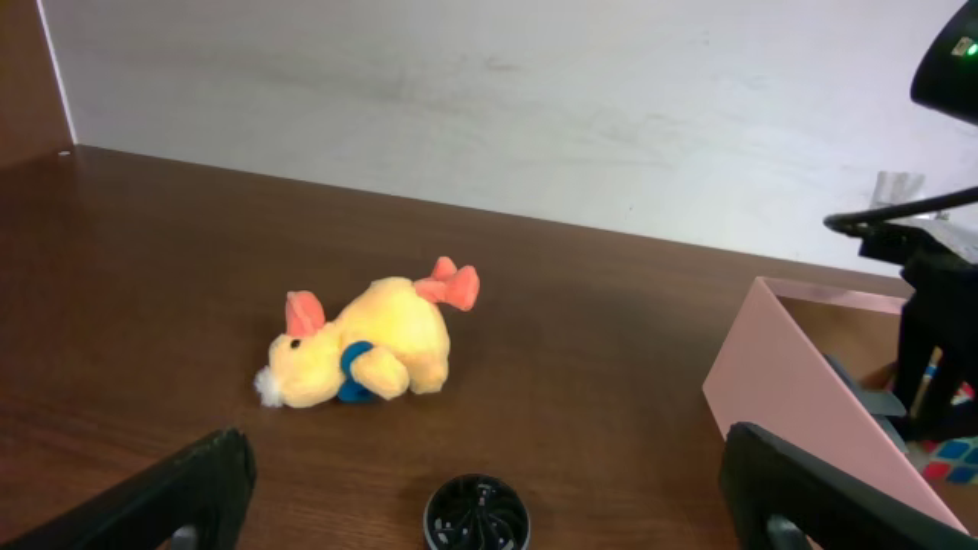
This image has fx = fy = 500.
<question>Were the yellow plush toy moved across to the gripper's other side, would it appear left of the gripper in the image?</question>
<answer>No</answer>
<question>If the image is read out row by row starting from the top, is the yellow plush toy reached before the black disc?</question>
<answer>Yes</answer>
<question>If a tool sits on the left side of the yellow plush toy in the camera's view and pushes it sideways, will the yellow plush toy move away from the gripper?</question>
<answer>No</answer>
